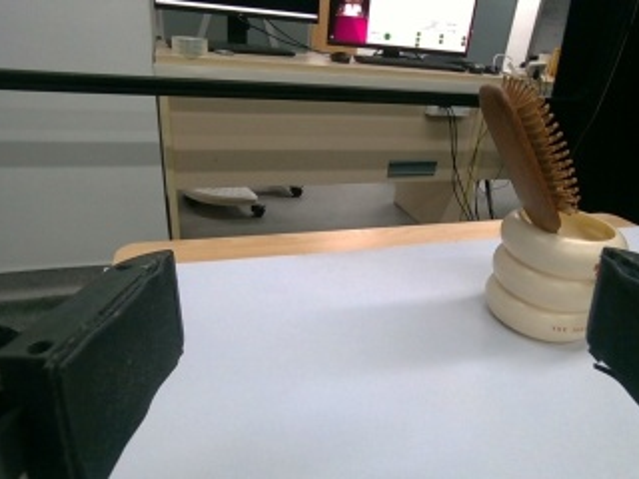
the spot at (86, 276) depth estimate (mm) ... 1480
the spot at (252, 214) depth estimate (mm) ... 2063
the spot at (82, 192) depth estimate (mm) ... 1359
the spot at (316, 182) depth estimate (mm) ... 1613
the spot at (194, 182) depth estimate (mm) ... 1486
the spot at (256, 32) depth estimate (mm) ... 1849
